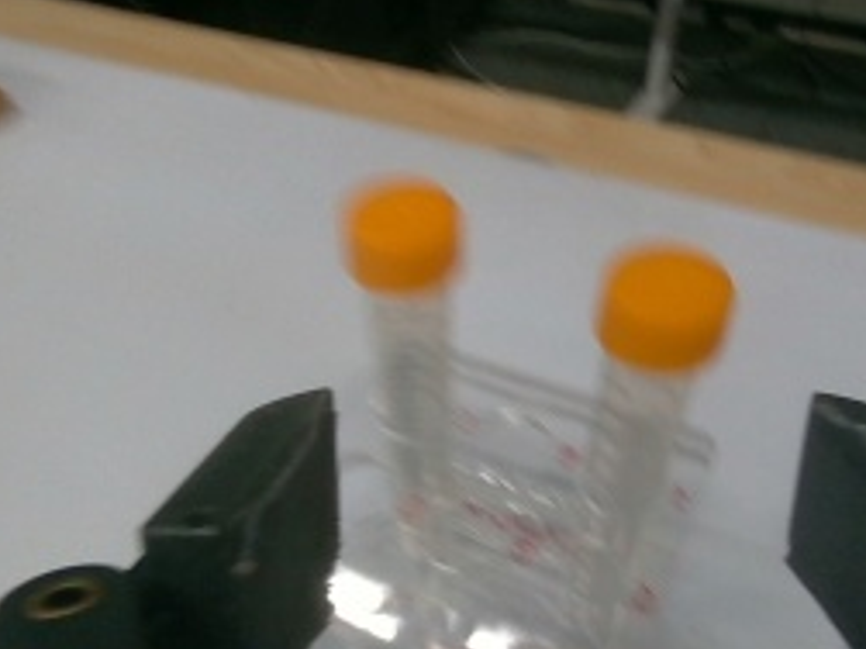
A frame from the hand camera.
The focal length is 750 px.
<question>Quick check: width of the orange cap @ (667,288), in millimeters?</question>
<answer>19 mm</answer>
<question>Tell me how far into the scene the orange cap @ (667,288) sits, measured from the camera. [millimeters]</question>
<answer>115 mm</answer>
